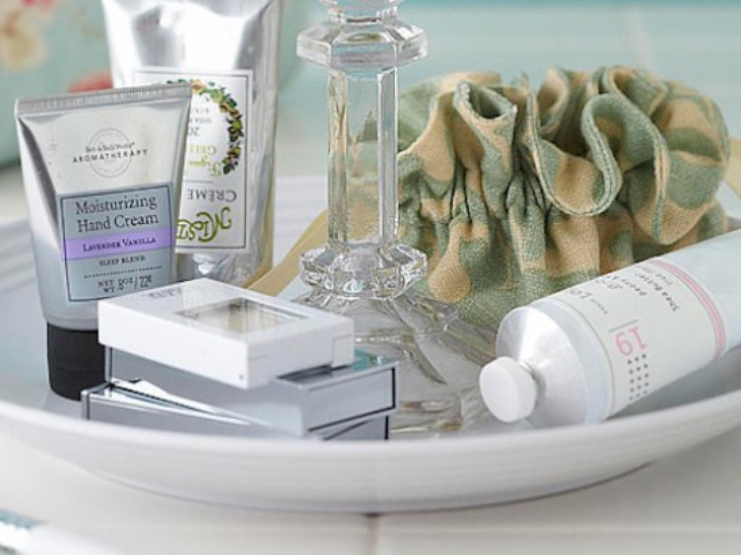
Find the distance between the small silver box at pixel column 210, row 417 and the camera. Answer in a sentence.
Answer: From the lens, the small silver box at pixel column 210, row 417 is about 0.866 metres away.
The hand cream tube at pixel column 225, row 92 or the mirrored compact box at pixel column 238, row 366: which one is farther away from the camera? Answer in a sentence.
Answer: Of the hand cream tube at pixel column 225, row 92 and the mirrored compact box at pixel column 238, row 366, the one with the larger depth is the hand cream tube.
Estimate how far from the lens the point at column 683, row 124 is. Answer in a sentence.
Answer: Along the camera's viewing axis, the point at column 683, row 124 is 0.991 metres out.
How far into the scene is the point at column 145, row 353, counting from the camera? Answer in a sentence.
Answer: From the viewpoint of this photo, the point at column 145, row 353 is 0.869 metres away.
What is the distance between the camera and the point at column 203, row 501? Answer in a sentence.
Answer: The point at column 203, row 501 is at a depth of 0.877 metres.
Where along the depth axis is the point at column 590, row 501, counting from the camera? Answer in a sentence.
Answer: The point at column 590, row 501 appears at a camera distance of 0.882 metres.
